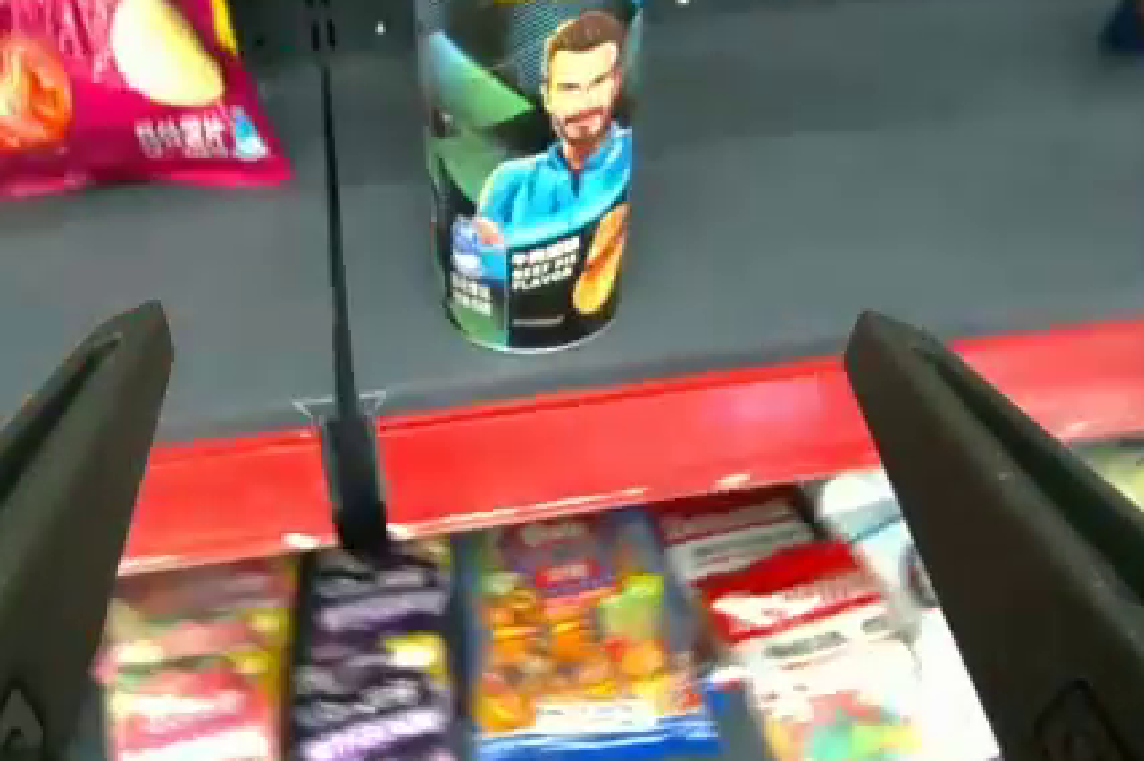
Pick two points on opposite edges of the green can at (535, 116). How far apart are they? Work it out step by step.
Actual span ≈ 5.7 cm
Endpoints: (430, 116), (630, 116)
Apparent span = 630 - 430 = 200 px
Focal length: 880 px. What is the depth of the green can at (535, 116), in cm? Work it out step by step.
Distance from the camera = focal length · actual span / apparent span = 880 · 5.7 / 200 = 25.1 cm
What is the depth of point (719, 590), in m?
0.650
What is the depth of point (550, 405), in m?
0.274
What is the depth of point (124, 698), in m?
0.611
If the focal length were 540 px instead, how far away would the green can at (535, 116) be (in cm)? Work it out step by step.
Distance from the camera = focal length · actual span / apparent span = 540 · 5.7 / 200 = 15.4 cm
